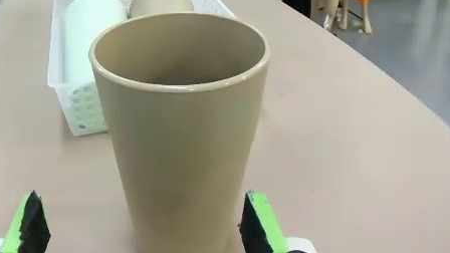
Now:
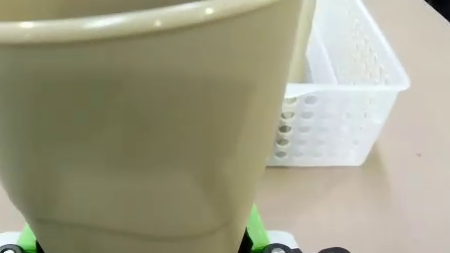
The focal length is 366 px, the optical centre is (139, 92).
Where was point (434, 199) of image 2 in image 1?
[300, 116]
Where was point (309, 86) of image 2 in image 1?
hidden
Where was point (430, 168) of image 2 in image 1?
[293, 100]
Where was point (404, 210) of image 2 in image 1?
[282, 124]
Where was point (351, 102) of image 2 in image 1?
hidden
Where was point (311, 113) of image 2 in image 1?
hidden
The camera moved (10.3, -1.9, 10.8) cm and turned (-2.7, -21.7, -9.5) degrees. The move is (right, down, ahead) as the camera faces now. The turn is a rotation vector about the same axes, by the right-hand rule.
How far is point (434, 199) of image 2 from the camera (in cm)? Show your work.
In image 1: (300, 116)
Lens distortion: too large to triangulate
Depth by eye: about 17.2 cm
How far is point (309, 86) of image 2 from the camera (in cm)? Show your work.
In image 1: hidden, so can't triangulate
Depth by eye: about 17.0 cm
